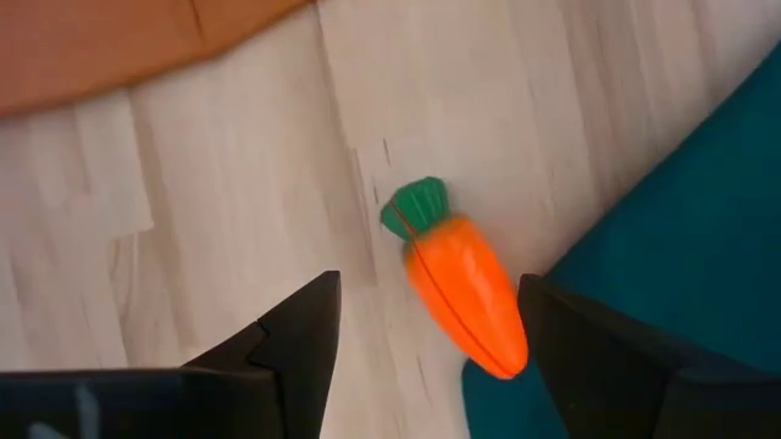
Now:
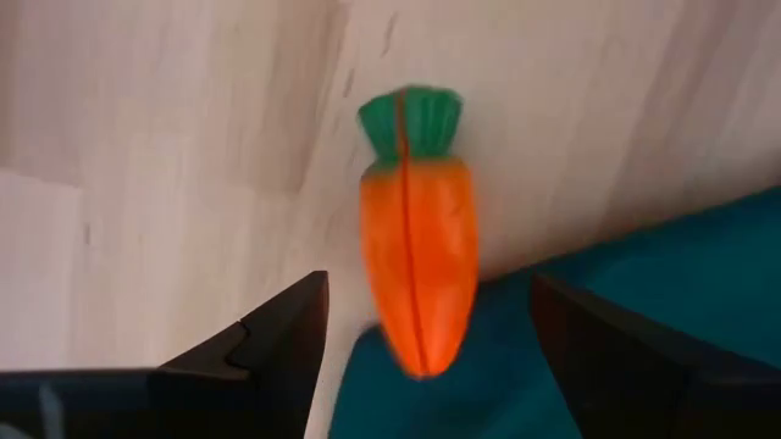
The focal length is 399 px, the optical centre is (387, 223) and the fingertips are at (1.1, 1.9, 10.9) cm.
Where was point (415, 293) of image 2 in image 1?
[465, 324]
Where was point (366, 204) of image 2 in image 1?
[410, 274]
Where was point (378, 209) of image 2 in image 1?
[416, 275]
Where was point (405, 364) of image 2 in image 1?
[494, 374]
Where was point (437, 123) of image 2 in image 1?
[425, 204]
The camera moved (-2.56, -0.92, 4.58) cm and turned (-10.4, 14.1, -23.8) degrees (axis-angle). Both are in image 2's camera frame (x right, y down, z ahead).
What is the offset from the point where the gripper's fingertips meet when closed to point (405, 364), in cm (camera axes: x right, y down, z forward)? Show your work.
Same point in image 1: (494, 374)
Lens distortion: small
Corrected for the turn = (494, 374) rotated by (10.4, -14.1, 23.8) degrees = (343, 304)
Disparity in x = 343 − 405 = -62 px
Pixels from centre = 343 − 387 = -44 px
Depth = (focal length × move right − pixels from centre × move ahead) / disparity = (399 × (-2.56) − (-44) × 4.58) / (-62) = (-1021.44 − (-201.52)) / (-62) = -819.92 / (-62) = 13.2 cm
Right of the camera = (x − centre x) × depth / focal length = (405 − 387) × 13.2 / 399 = 0.6 cm
Down from the camera = (y − centre y) × depth / focal length = (364 − 223) × 13.2 / 399 = 4.7 cm
From the fingertips = (right, down, depth) − fingertips = (0.6, 4.7, 13.2) − (1.1, 1.9, 10.9) = (-0.5, 2.8, 2.3) cm
Between the fingers? no
